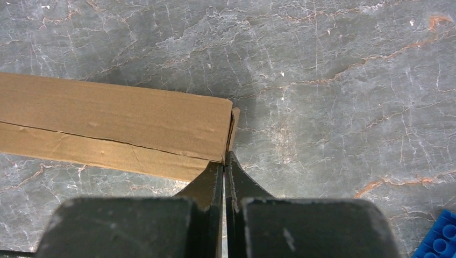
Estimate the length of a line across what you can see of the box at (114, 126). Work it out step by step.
Physical size: about 5.6 cm
Endpoints: (109, 167), (120, 85)
Size in the image = sqrt((120 - 109)^2 + (167 - 85)^2) = 83 px
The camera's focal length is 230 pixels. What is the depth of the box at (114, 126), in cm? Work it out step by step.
Distance from the camera = focal length * physical size / size in the image = 230 * 5.6 / 83 = 15.5 cm
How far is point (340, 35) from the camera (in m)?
0.218
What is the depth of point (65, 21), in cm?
24.6
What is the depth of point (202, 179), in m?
0.096
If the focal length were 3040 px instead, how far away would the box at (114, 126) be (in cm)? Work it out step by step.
Distance from the camera = focal length * physical size / size in the image = 3040 * 5.6 / 83 = 205.1 cm
